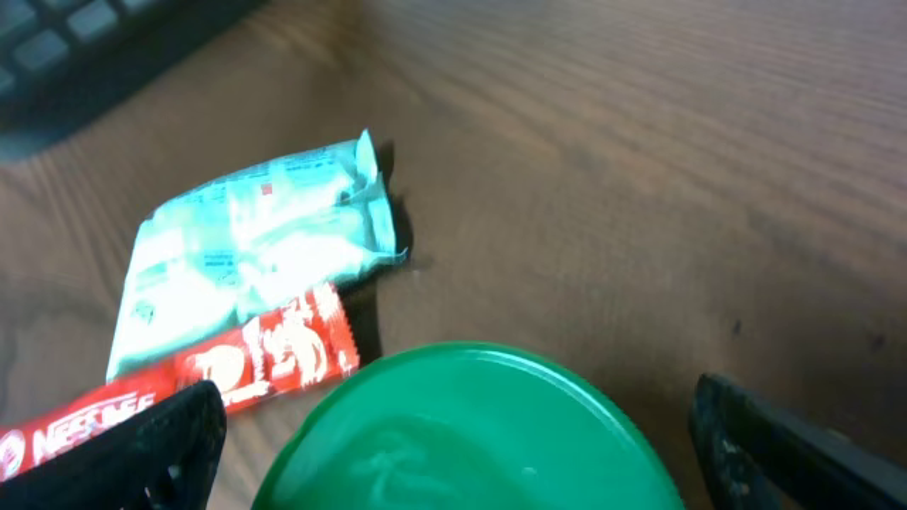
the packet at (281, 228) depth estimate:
190 mm
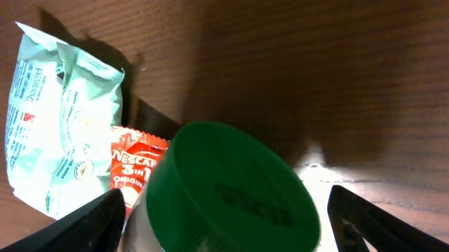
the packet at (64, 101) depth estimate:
127 mm
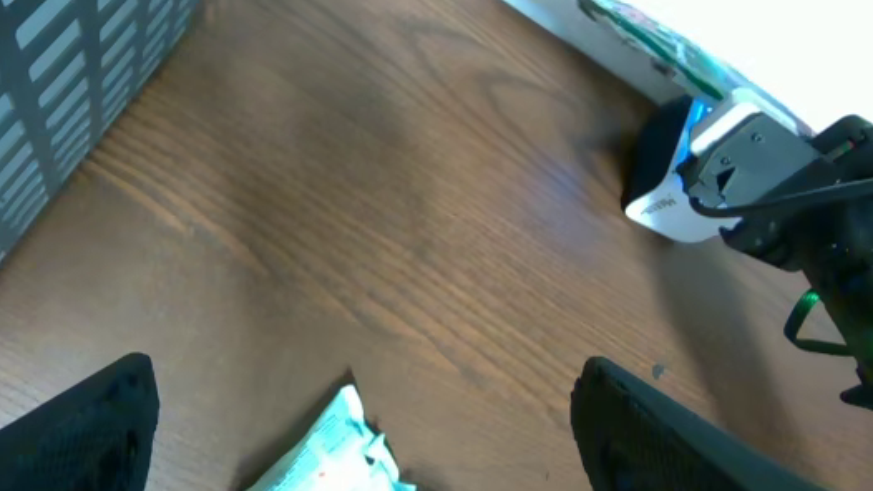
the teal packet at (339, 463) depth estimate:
330 mm
